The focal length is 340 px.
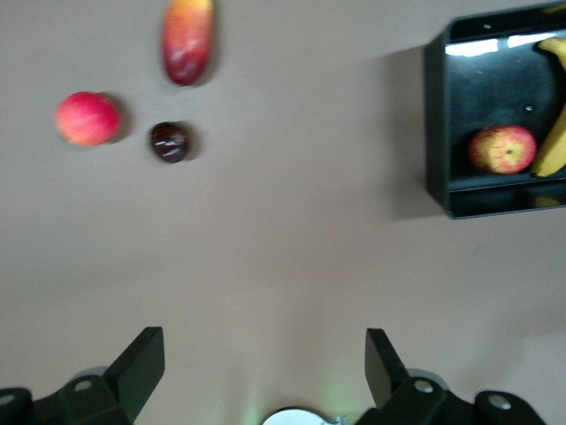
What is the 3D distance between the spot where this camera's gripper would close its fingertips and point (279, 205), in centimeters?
40.3

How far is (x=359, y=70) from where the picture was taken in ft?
1.623

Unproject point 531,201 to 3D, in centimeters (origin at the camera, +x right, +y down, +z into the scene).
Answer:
(34.2, -2.1, 47.4)

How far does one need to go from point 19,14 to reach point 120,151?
8.95 inches

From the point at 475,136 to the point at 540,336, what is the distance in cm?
39.6

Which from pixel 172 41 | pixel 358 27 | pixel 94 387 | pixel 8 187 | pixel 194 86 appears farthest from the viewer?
pixel 8 187

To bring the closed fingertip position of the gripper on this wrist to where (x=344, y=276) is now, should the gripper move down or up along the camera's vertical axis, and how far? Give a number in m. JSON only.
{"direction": "down", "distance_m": 0.042}

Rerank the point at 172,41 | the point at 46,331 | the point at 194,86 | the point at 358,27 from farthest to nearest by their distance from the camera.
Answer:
the point at 46,331 > the point at 194,86 > the point at 358,27 > the point at 172,41

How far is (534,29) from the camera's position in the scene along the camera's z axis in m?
0.470

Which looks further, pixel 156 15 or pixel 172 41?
pixel 156 15

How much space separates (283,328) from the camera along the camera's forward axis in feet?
2.059

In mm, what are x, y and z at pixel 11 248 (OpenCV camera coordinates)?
(-487, 57, 602)

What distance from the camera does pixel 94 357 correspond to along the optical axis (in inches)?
26.23

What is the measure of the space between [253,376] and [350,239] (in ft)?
1.098

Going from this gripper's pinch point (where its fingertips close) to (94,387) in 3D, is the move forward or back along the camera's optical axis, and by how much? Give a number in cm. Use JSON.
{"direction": "back", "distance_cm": 5.8}

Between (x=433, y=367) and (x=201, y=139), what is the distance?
583 millimetres

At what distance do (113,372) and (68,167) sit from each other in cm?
54.7

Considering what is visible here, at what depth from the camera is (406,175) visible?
1.763 feet

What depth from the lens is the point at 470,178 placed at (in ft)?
1.753

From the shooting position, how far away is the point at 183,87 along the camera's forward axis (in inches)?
20.14

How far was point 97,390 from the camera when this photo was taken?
0.104 metres

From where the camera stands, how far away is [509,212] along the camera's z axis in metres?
0.453

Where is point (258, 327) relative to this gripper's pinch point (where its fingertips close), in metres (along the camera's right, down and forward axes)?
(-0.040, 0.141, 0.465)

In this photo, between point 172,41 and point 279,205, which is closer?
point 172,41

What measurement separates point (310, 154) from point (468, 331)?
0.427 m

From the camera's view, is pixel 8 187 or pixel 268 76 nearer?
pixel 268 76

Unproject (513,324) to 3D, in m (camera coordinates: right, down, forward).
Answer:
(0.406, 0.193, 0.606)
